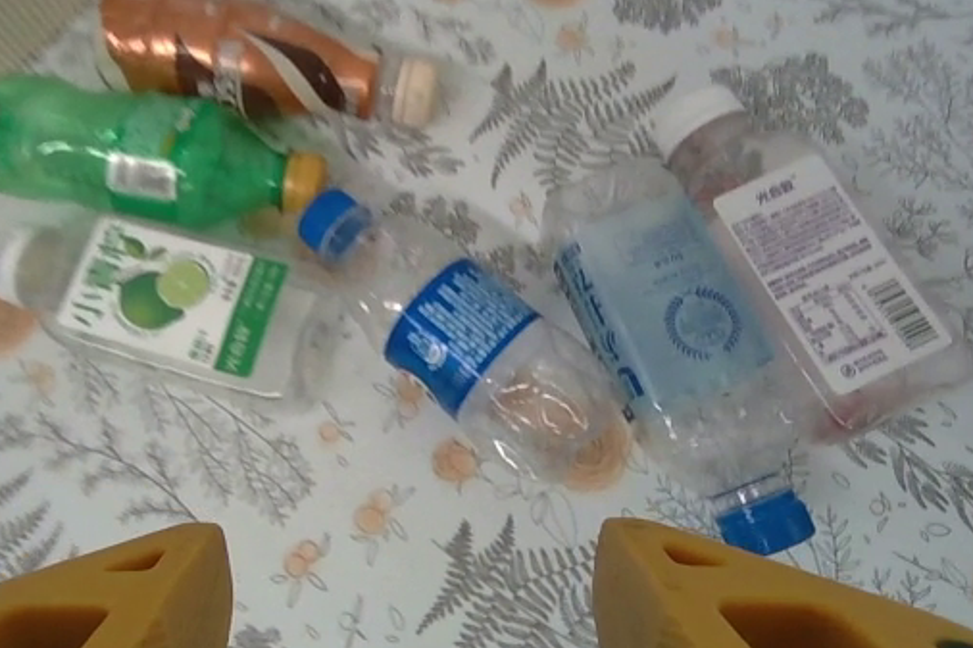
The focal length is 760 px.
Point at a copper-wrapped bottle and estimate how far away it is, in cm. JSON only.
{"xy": [172, 39], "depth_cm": 35.3}
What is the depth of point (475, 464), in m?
0.332
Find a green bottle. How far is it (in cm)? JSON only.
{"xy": [177, 160], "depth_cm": 33.5}
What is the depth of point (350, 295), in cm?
32.3
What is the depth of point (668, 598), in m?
0.071
